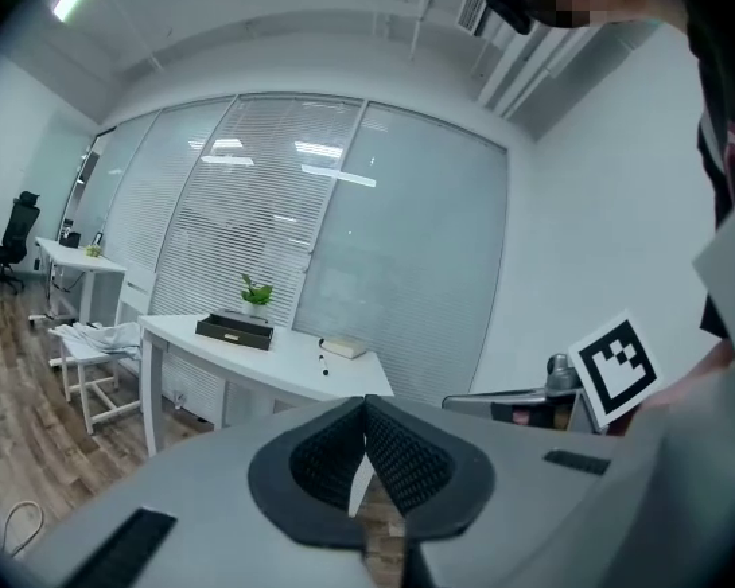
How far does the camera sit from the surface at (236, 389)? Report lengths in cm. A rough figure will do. About 99 cm.
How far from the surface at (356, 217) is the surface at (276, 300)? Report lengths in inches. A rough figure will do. About 25 in.
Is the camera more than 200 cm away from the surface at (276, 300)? No.
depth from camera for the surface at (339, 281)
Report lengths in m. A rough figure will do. About 1.08 m.
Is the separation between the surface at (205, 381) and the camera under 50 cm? No.
